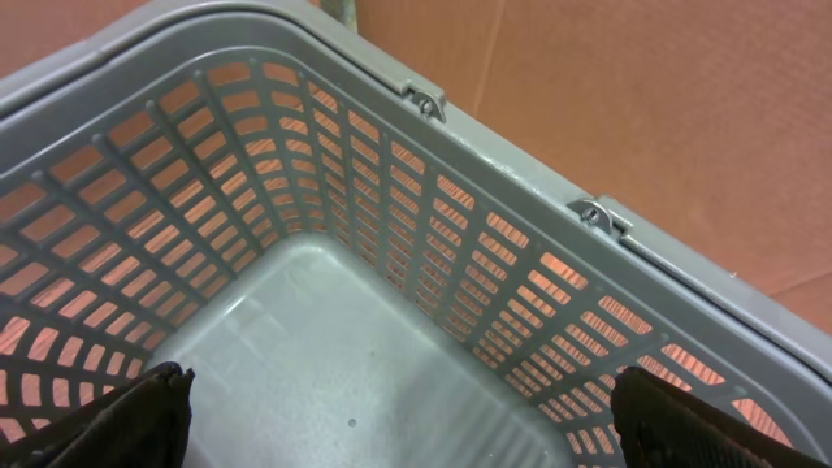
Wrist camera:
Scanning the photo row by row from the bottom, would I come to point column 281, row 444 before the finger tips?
Yes.
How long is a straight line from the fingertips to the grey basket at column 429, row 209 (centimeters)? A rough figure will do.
Looks like 19 centimeters.
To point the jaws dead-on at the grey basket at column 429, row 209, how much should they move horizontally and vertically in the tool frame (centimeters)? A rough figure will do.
The gripper should go 1 centimeter to the right and 3 centimeters down.
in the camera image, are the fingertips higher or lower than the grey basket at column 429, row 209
The fingertips are lower in the camera image.
